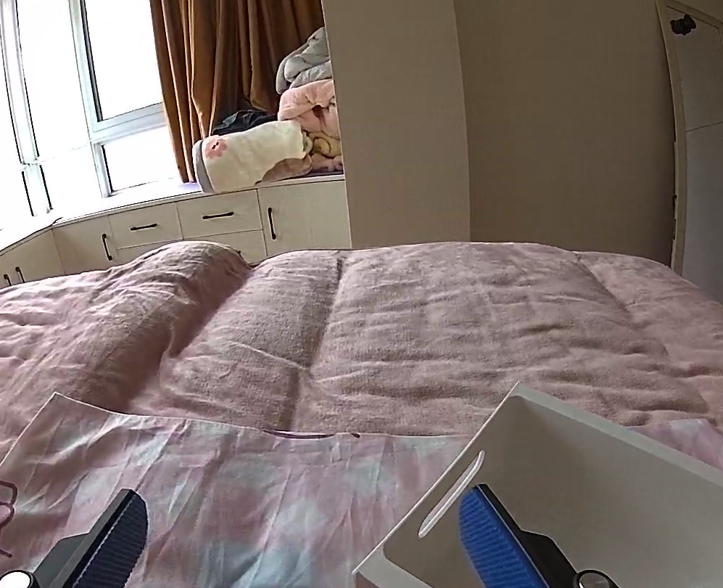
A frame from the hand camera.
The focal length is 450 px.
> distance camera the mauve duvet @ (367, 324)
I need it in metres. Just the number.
0.618
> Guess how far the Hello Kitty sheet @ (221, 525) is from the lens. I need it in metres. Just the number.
0.295
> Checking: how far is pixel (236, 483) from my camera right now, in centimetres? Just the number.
33.8
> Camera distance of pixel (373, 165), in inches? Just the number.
52.3
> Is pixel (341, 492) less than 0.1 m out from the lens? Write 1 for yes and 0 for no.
0
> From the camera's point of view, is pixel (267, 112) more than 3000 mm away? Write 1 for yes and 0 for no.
0
